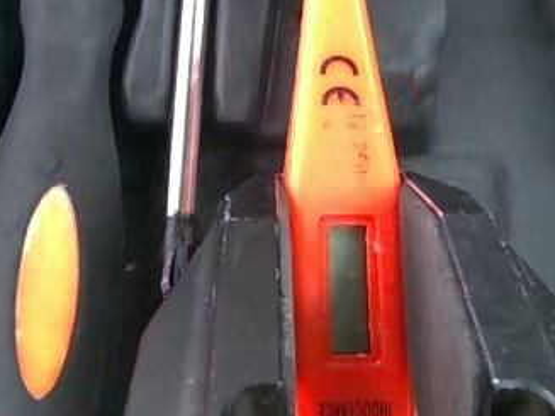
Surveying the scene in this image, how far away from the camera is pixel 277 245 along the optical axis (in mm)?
77

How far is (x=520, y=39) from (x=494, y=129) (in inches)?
0.80

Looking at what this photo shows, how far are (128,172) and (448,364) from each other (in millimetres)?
64

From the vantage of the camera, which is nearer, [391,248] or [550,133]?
[391,248]

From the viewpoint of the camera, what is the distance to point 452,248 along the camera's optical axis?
0.240 ft

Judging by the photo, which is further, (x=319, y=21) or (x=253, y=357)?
(x=319, y=21)

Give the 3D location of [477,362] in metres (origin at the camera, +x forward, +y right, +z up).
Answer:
(0.061, 0.018, -0.014)

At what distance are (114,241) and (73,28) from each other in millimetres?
37

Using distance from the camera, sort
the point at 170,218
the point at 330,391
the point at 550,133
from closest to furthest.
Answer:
the point at 330,391
the point at 170,218
the point at 550,133

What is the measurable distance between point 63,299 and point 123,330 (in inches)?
0.47

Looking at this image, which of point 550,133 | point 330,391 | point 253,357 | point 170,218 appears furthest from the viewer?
point 550,133

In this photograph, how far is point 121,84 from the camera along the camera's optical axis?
0.111 meters

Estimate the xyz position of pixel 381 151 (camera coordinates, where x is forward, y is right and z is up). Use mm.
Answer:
(92, 14, 8)

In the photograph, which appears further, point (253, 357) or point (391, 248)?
point (391, 248)

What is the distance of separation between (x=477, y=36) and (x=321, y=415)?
83 millimetres

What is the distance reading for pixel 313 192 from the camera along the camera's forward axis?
0.091m

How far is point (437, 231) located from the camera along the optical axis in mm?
77

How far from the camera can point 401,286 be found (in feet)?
0.289

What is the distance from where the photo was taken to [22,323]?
0.095 meters

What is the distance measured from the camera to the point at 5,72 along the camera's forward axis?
108 mm

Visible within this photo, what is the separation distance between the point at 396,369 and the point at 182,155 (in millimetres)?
48

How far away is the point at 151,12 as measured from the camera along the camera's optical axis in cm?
11.2

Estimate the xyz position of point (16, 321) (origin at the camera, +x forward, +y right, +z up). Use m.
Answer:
(0.096, -0.037, -0.016)
